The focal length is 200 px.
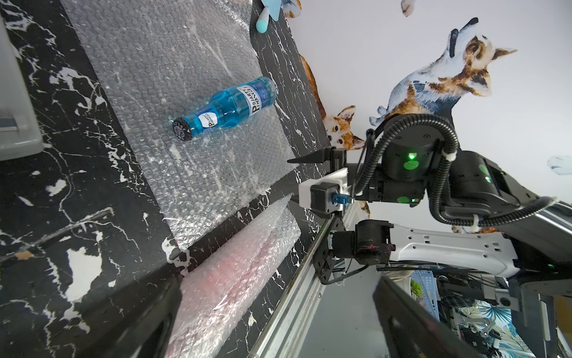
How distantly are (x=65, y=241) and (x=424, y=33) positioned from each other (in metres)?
0.787

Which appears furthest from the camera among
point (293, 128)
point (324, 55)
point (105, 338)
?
point (324, 55)

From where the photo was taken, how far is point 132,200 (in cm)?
21.8

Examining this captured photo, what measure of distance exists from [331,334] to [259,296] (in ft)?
0.842

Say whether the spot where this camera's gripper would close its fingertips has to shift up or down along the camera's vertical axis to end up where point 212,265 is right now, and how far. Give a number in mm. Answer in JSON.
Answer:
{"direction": "down", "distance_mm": 47}

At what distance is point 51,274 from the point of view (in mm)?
164

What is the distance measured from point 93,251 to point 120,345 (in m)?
0.180

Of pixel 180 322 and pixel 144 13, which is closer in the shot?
pixel 180 322

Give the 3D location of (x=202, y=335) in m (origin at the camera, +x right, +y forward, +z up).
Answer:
(-0.072, 0.189, -0.142)

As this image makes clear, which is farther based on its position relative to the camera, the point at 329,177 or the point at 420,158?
the point at 329,177

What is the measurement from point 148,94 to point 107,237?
16.1 cm

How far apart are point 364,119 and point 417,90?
6.21 inches

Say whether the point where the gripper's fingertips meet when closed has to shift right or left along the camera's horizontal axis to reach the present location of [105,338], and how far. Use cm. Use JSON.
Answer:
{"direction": "left", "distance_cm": 5.3}

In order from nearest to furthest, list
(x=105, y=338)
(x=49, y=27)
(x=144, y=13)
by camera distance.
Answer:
(x=105, y=338)
(x=49, y=27)
(x=144, y=13)

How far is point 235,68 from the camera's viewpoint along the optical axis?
0.385 meters

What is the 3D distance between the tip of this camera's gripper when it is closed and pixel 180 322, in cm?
14.4

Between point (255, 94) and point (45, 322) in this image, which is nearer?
point (45, 322)

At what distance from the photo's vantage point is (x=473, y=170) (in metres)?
0.250

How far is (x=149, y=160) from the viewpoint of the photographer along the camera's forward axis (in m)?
0.236

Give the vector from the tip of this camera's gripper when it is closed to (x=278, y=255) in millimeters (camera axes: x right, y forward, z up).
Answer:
(-1, 192, -58)

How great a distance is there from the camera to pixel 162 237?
0.234 m

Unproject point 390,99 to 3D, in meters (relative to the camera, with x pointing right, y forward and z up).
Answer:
(0.343, 0.618, 0.219)

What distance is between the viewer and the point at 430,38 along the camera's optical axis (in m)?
0.528

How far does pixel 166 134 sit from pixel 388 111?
2.073 feet

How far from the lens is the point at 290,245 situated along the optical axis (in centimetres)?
30.9

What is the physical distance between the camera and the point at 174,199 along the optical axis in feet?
0.821

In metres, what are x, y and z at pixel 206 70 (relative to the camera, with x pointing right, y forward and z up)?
(-0.121, 0.331, 0.161)
